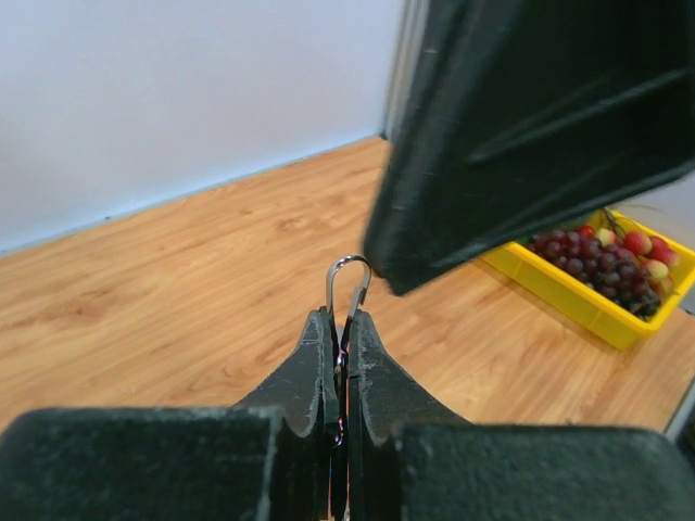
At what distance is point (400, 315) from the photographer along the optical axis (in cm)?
62.2

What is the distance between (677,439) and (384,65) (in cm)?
80.7

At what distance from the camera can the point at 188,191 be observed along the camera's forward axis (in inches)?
30.80

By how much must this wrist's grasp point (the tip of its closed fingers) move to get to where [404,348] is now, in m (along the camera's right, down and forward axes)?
(0.072, 0.090, 0.429)

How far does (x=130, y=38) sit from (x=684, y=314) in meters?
0.88

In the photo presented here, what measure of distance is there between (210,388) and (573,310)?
484 millimetres

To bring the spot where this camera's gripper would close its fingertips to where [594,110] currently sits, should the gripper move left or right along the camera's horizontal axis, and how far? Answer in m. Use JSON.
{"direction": "right", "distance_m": 0.057}

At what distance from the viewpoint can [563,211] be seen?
11.3 centimetres

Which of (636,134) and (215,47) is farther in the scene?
(215,47)

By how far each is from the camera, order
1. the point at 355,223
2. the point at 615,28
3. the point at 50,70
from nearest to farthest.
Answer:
the point at 615,28 → the point at 50,70 → the point at 355,223

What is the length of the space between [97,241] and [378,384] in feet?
2.22

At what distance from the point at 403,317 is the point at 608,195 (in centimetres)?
51.5

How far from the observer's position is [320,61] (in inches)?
33.45

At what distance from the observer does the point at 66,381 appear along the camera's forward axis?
48.5 cm

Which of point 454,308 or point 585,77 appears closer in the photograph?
point 585,77

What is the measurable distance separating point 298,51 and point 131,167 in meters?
0.34

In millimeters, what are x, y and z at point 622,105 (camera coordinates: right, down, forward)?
(62, -35, 105)

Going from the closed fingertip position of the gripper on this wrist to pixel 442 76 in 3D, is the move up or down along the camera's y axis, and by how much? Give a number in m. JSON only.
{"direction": "up", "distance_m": 0.063}

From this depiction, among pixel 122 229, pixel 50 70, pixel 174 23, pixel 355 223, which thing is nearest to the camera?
pixel 50 70

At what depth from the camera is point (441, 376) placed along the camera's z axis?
554mm

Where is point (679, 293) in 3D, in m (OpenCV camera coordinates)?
(0.450, 0.045, 0.631)

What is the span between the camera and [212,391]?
0.50m

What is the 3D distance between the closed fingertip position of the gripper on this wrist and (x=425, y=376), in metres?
0.43

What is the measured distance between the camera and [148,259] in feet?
2.11

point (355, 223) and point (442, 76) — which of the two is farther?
point (355, 223)

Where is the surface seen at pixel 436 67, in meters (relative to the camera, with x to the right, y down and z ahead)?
(0.021, -0.046, 0.112)

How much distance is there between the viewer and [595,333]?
2.072 feet
